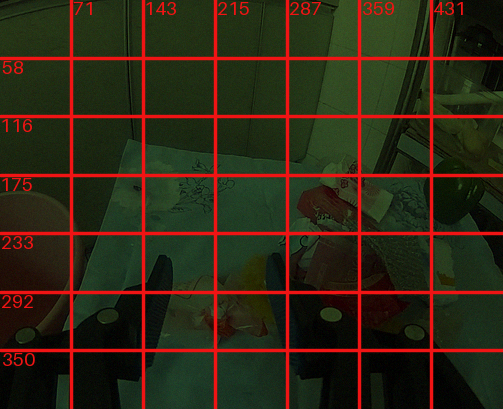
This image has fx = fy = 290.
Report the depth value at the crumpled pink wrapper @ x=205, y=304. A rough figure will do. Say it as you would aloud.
Nineteen centimetres
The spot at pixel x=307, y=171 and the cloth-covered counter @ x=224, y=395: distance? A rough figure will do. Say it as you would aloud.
Twenty-nine centimetres
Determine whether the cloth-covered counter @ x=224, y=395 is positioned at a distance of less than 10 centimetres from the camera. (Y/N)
N
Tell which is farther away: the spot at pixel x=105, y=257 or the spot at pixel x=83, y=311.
The spot at pixel x=105, y=257
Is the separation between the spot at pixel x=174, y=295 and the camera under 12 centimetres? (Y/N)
N
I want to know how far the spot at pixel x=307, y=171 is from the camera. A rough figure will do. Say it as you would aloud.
Thirty-eight centimetres
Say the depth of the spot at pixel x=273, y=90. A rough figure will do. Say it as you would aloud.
Ninety centimetres
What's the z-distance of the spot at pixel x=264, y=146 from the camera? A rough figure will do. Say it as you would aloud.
One hundred four centimetres
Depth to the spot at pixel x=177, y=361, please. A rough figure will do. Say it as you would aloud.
Eighteen centimetres
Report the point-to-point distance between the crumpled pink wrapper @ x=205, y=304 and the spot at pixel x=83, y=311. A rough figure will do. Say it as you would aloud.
Ten centimetres
